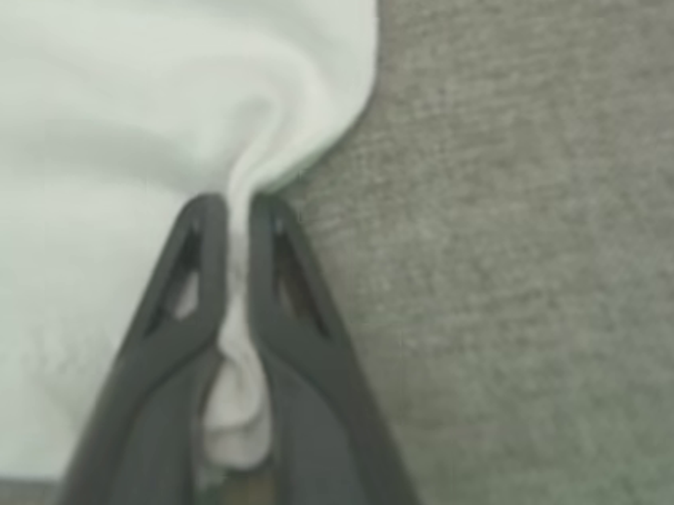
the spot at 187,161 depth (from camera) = 9.4cm
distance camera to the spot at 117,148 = 9.4cm
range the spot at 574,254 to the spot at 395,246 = 2.0cm
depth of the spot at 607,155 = 9.5cm
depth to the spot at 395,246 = 9.3cm
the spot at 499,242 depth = 9.2cm
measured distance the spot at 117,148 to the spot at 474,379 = 5.0cm
